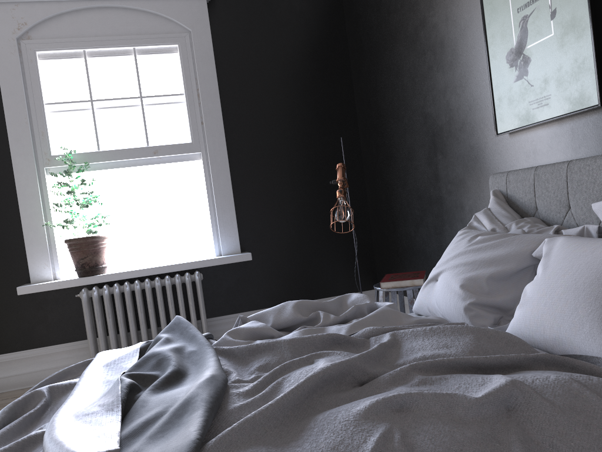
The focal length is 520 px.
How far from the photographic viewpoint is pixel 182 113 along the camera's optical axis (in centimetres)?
486

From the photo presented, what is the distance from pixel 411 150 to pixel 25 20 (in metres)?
3.48

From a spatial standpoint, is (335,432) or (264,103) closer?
(335,432)

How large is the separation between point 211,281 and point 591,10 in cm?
374

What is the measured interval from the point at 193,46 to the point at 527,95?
3174 mm

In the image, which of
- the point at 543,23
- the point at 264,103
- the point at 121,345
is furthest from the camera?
the point at 264,103

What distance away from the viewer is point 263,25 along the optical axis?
5.12m

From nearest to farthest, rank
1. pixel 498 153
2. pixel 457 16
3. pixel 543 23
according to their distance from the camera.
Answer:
pixel 543 23
pixel 498 153
pixel 457 16

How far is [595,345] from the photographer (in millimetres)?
1584

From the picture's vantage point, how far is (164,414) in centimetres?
145

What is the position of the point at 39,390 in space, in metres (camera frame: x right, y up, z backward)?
(-0.95, -0.56, -1.89)

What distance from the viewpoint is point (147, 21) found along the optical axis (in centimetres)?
477

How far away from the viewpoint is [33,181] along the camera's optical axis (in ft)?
14.8

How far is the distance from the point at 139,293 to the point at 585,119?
3.56m

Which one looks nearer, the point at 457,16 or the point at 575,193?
the point at 575,193

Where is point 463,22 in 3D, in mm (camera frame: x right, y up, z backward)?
(1052, 1386, -3375)

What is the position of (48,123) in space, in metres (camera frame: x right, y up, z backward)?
(-2.22, 0.99, -4.58)

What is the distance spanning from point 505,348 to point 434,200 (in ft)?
8.05

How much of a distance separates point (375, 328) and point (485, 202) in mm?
1778

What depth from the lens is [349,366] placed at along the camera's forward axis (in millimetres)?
1630

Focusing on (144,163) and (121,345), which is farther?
(144,163)

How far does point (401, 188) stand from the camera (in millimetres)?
4599

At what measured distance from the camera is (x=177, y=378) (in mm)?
1775
